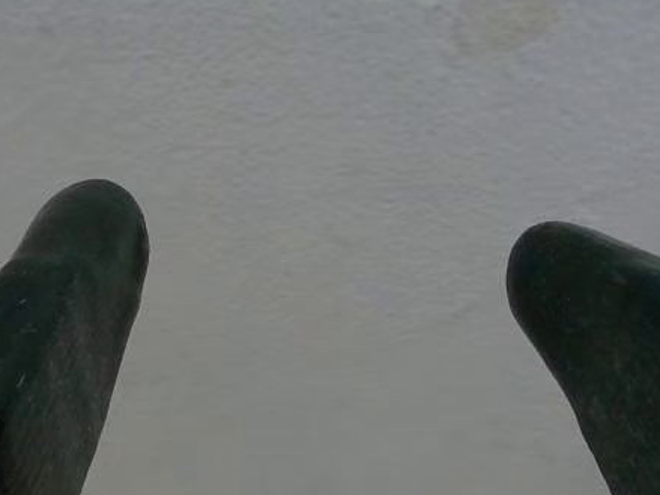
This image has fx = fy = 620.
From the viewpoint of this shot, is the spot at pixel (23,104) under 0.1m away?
No
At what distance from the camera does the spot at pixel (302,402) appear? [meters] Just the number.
0.356
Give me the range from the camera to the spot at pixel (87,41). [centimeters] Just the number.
19.9
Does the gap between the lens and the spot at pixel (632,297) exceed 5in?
No
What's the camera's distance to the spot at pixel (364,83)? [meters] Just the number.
0.230
